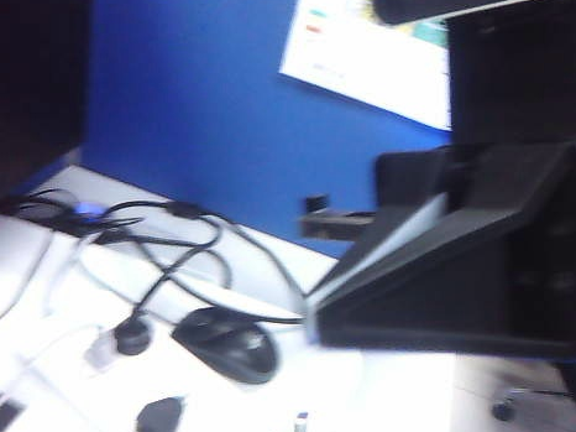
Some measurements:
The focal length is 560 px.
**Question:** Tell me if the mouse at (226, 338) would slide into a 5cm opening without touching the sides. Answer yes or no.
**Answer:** No.

